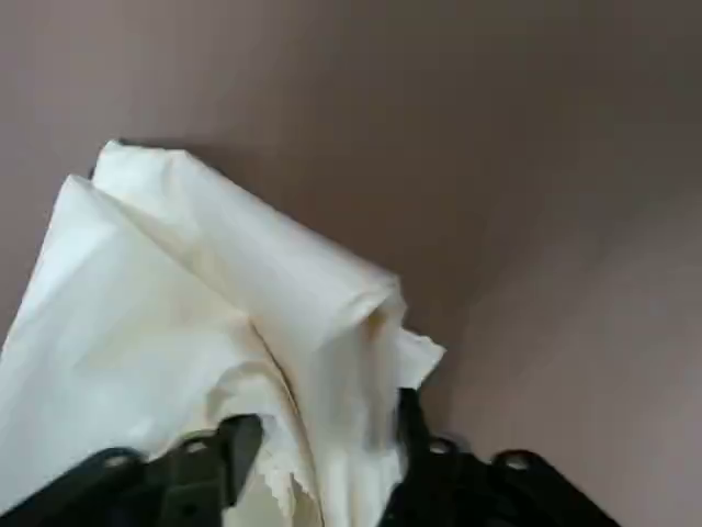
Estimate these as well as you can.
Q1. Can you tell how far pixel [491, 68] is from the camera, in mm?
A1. Pixel [491, 68] sits about 179 millimeters away.

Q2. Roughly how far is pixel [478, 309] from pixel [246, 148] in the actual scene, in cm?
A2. It's about 13.3 centimeters.

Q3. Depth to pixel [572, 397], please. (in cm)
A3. Roughly 22.5 centimeters.

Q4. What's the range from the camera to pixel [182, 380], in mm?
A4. Depth: 157 millimeters.

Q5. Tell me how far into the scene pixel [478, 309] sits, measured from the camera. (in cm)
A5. It's about 20.9 centimeters away.

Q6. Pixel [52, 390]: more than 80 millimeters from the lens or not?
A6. yes

